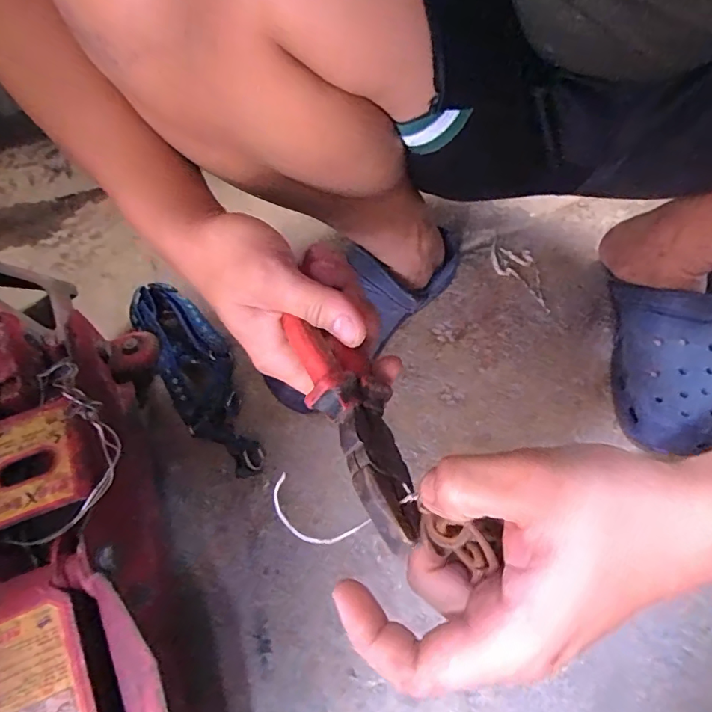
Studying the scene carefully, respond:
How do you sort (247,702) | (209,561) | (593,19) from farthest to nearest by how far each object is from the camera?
(209,561) → (247,702) → (593,19)

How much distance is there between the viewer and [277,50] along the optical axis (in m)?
0.210

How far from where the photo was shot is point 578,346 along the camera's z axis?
1.767ft

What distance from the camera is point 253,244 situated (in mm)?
253

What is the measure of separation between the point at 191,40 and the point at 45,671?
354 mm

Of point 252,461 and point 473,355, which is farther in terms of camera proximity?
point 473,355

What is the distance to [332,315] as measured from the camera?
257mm

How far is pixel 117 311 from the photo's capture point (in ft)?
2.062

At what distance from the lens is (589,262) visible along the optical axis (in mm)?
599

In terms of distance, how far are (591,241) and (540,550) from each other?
0.532m

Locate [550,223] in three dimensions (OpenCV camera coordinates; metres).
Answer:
(0.259, -0.176, 0.639)

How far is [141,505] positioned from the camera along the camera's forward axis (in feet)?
1.512

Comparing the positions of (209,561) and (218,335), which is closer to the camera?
(209,561)

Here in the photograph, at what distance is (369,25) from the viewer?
21.3 centimetres

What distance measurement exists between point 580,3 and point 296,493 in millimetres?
431

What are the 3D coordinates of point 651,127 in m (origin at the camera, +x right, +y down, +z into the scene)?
(0.221, -0.171, 0.359)

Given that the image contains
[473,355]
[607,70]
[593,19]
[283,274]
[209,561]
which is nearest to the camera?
[283,274]

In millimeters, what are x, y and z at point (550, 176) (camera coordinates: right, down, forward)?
(177, -163, 437)

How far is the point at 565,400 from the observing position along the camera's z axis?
50.5 centimetres

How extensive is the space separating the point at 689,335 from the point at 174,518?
0.527m

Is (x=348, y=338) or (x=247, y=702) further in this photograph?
(x=247, y=702)

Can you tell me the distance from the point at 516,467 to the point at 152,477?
40.5cm

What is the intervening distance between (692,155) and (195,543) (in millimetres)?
525
